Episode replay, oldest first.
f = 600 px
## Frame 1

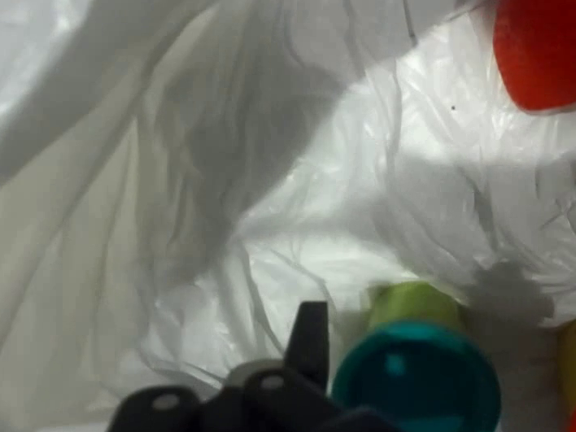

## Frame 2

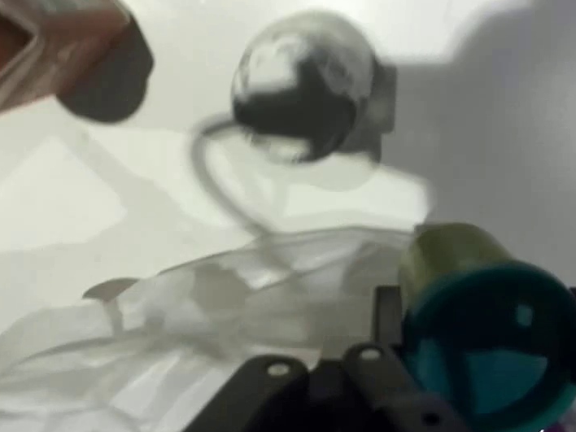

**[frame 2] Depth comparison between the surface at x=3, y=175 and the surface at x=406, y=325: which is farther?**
surface at x=3, y=175

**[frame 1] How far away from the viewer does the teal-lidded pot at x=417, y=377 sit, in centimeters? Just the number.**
17.6

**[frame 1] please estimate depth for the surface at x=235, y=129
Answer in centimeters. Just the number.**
20.8

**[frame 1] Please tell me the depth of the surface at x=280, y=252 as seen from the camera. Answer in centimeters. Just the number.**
21.7

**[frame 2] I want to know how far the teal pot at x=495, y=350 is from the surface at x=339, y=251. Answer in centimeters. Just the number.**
12.1

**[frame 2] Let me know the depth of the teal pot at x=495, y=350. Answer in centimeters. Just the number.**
14.8

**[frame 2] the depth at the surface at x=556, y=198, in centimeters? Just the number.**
26.8

